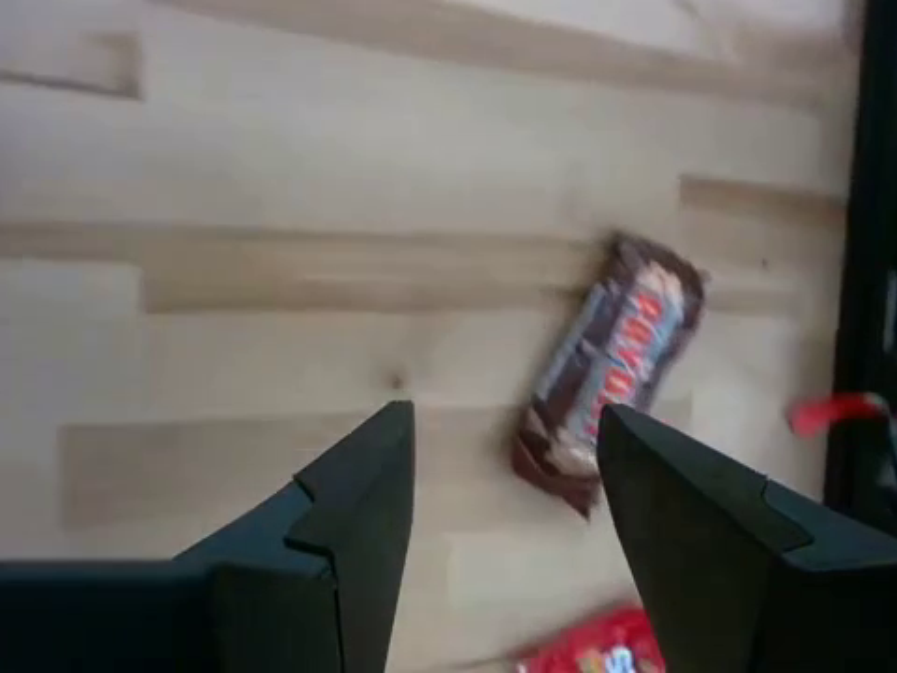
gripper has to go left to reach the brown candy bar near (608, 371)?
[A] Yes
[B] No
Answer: [B]
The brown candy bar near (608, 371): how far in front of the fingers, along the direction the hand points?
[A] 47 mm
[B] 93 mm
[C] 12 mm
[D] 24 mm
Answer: [B]
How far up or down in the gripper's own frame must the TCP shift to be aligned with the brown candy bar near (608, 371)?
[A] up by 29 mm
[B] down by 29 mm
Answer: [B]
